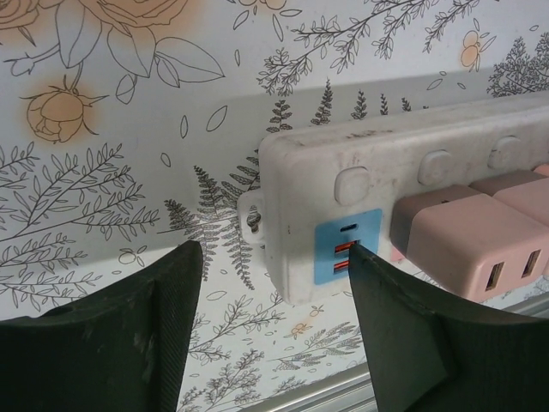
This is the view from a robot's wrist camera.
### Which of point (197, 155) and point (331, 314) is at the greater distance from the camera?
Point (331, 314)

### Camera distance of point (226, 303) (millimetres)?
Around 183 mm

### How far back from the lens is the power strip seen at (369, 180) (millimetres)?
Around 138 mm

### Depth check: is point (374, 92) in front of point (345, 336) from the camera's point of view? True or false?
True

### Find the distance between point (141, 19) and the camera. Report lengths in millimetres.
Around 112 mm

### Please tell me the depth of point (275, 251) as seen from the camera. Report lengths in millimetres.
Around 151 mm

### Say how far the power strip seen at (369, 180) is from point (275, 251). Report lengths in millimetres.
Around 51 mm

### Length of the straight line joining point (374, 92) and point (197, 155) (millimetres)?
Around 86 mm

